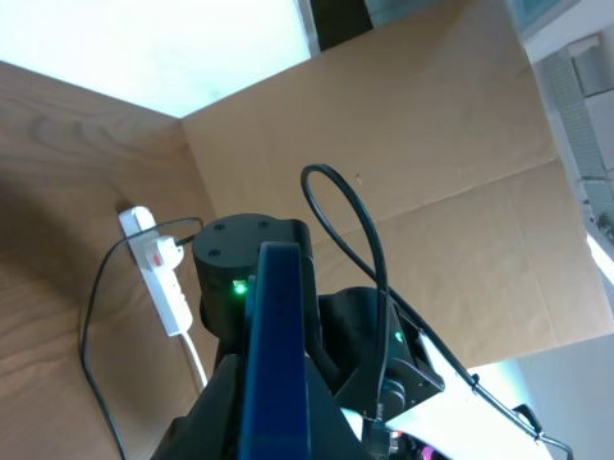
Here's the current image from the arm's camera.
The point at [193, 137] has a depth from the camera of 1042 millimetres.
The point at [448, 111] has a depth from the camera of 957 millimetres.
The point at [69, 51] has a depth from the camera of 537 millimetres.
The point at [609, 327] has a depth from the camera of 971 millimetres.
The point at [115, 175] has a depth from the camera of 660 millimetres.
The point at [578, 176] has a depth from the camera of 3393 millimetres.
